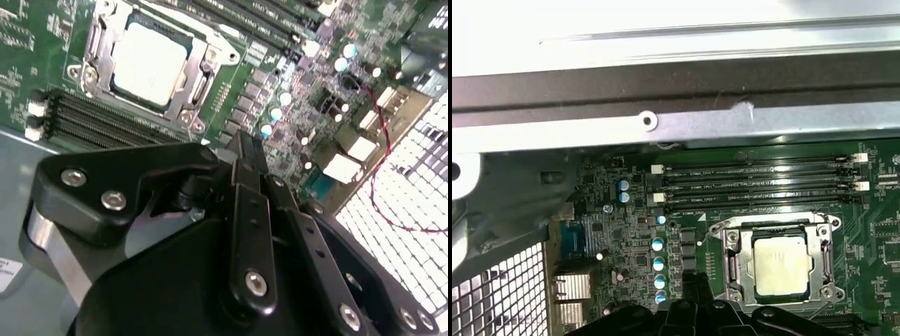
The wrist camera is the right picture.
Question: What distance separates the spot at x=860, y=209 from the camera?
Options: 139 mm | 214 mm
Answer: 214 mm

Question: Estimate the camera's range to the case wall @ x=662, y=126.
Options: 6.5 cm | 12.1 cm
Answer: 6.5 cm

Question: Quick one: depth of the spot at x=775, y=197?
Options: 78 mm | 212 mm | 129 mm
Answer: 212 mm

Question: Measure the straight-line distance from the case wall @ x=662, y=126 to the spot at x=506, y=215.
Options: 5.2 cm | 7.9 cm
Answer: 7.9 cm

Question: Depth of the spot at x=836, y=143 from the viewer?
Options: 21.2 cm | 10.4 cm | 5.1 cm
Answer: 21.2 cm

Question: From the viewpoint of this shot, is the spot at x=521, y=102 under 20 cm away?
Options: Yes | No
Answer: Yes

